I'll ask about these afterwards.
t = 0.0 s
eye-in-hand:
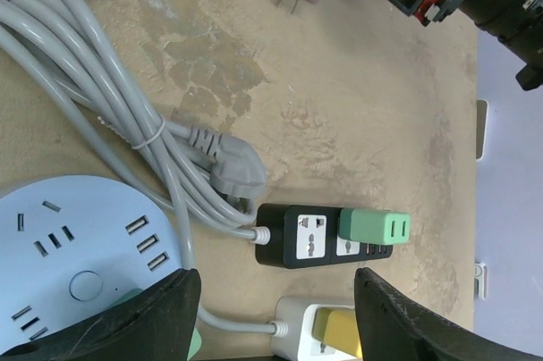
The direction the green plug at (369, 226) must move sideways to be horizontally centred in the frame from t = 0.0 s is left.
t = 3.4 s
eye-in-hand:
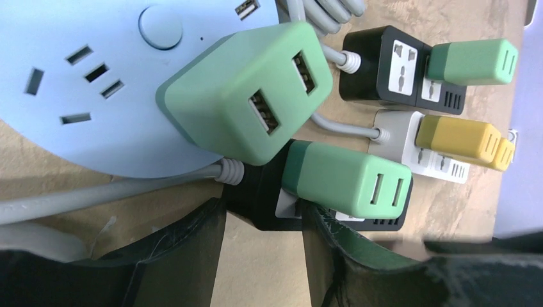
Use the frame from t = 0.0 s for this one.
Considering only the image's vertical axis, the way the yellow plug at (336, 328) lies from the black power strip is down.
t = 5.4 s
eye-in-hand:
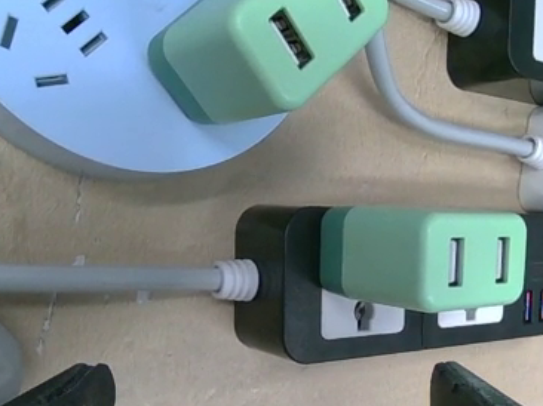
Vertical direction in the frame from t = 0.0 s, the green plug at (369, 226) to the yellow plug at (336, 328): down.
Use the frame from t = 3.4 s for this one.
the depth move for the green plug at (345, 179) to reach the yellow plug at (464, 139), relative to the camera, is farther
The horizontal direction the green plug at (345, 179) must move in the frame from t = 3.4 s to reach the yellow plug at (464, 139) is right.
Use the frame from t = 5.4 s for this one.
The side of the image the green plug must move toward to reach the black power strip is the left.
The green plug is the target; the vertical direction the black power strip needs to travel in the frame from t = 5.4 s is up.
